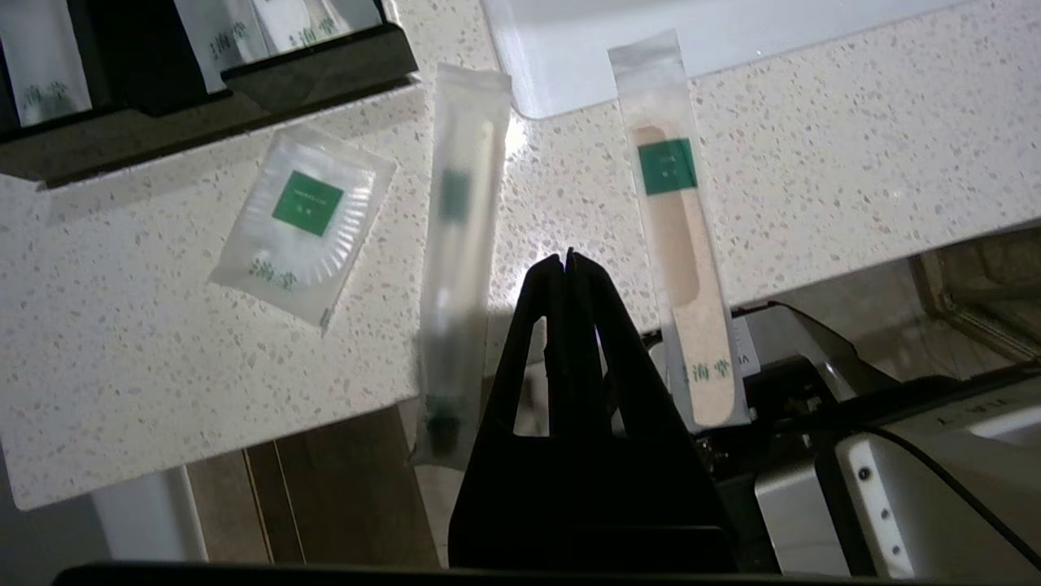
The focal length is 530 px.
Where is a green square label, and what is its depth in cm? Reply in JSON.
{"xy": [309, 200], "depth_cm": 28.0}
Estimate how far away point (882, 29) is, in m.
0.300
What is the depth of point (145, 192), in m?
0.291
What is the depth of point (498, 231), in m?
0.293
